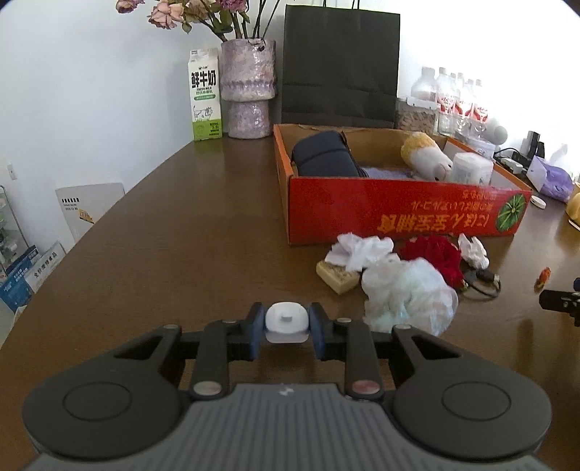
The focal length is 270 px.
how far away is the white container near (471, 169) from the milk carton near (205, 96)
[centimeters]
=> 56.8 centimeters
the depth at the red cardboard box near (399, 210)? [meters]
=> 0.241 meters
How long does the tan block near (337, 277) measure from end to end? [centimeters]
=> 3.6 centimeters
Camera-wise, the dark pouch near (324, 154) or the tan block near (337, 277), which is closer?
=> the tan block
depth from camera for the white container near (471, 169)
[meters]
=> 0.257 meters
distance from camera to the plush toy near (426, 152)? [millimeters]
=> 344 millimeters
